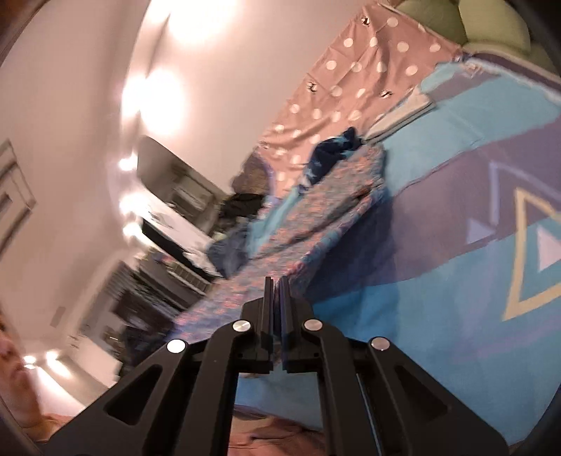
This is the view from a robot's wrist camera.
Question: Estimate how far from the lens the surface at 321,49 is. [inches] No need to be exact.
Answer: 41 inches

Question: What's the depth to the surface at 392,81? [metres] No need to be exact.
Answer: 0.75 metres

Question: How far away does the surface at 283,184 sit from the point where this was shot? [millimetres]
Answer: 1459 millimetres

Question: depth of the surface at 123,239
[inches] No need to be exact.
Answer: 163 inches

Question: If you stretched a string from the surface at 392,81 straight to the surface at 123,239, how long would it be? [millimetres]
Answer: 5481 millimetres

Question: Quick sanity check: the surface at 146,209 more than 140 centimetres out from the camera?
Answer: yes

